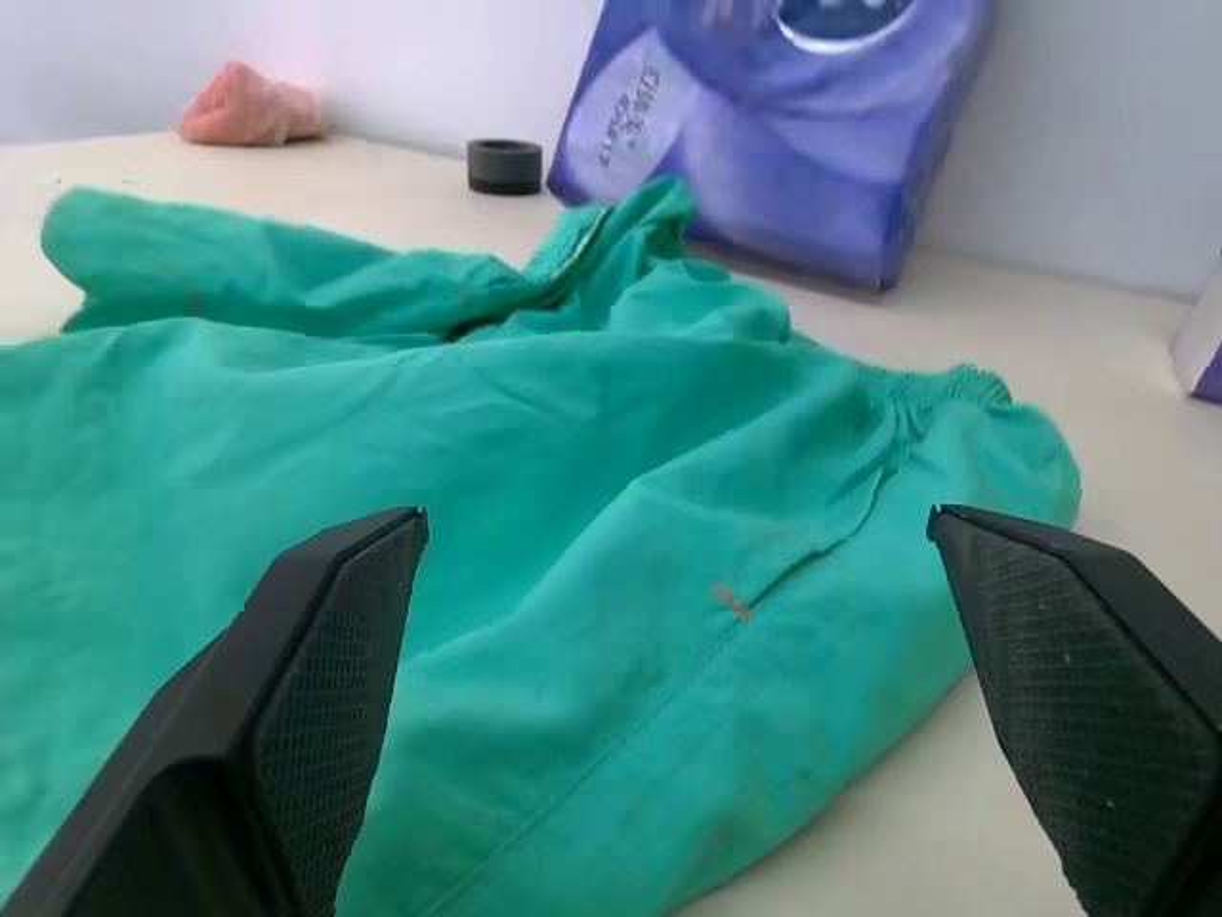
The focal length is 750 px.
How wide must the gripper open to fit around the fabric at x=243, y=109? -> 0.066m
Let me know the depth of the fabric at x=243, y=109. -> 0.665m
What is the true length of the fabric at x=243, y=109, not its size in pixels? -> 0.116m
